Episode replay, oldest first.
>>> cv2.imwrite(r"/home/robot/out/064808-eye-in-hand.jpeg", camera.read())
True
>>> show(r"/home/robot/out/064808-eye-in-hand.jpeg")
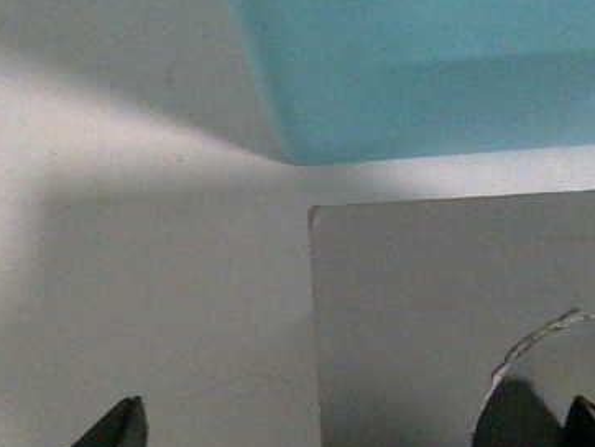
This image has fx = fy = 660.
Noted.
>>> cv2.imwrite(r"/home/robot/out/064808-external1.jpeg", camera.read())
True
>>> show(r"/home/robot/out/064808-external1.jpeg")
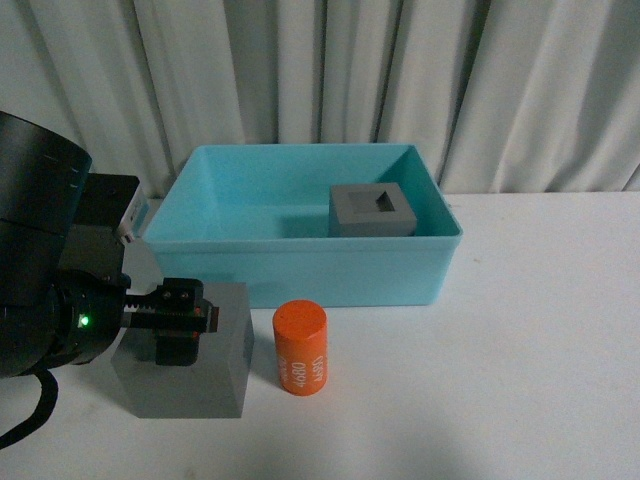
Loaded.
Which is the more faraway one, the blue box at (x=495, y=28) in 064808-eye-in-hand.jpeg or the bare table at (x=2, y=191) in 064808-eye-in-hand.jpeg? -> The bare table is further.
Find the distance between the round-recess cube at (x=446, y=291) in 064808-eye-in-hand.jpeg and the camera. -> 9.3 centimetres from the camera.
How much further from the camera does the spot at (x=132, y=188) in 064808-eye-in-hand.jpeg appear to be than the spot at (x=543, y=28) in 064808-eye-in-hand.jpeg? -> 6.9 centimetres behind.
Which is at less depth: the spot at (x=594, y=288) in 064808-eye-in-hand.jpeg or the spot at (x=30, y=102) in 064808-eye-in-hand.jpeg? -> The spot at (x=594, y=288) in 064808-eye-in-hand.jpeg is in front.
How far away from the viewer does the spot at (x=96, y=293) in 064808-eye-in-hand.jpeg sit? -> Around 18.1 centimetres.
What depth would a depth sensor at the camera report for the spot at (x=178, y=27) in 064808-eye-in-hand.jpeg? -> 20.8 centimetres from the camera.
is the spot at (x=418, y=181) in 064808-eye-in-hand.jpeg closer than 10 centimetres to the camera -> No.
